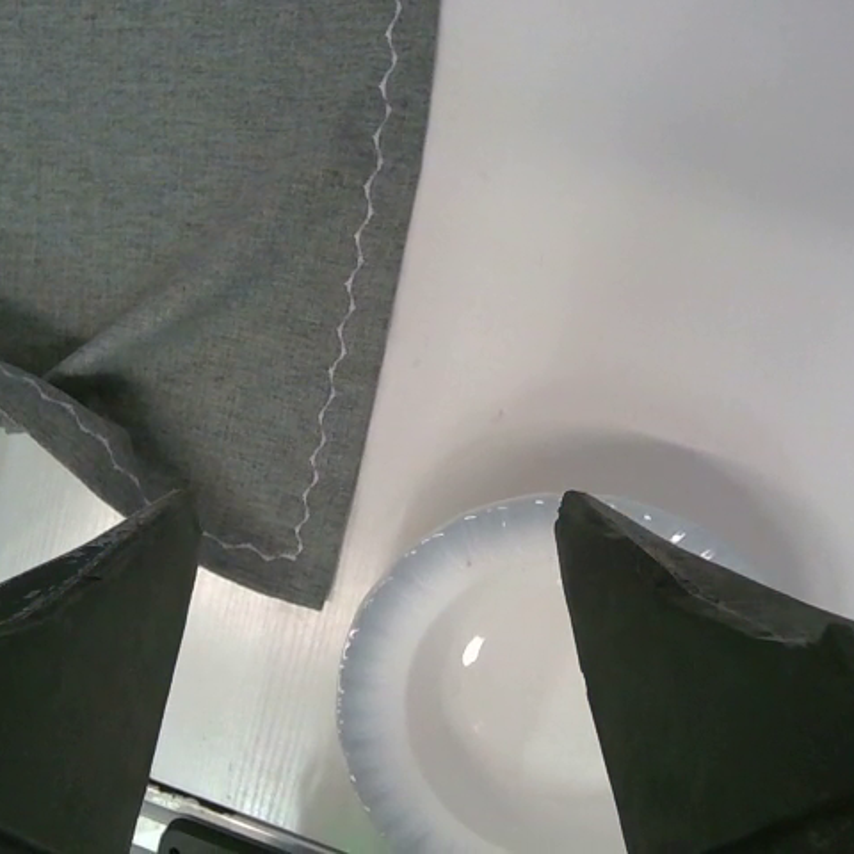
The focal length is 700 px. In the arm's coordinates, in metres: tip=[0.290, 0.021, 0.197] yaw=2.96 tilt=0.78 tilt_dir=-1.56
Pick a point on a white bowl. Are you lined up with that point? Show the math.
White bowl: pixel (468, 733)
Going straight down, the gripper lands at: (449, 410)
Offset right in the image ≈ 0.014 m
Offset up in the image ≈ -0.163 m
Image right, in the arm's axes = (cos(yaw), sin(yaw)) = (cos(2.96), sin(2.96)) = (-0.984, 0.181)
Image up, in the arm's axes = (-sin(yaw), cos(yaw)) = (-0.181, -0.984)
Move = offset right * image right + offset up * image up = 0.014 * (-0.984, 0.181) + (-0.163) * (-0.181, -0.984) = (0.016, 0.163) m
New position = tip + move = (0.290, 0.021) + (0.016, 0.163) = (0.306, 0.184) m
Length of the move = sqrt(0.016^2 + 0.163^2) = 0.164 m
Lined up (within 0.02 m)? 0.164 >= 0.02, so no
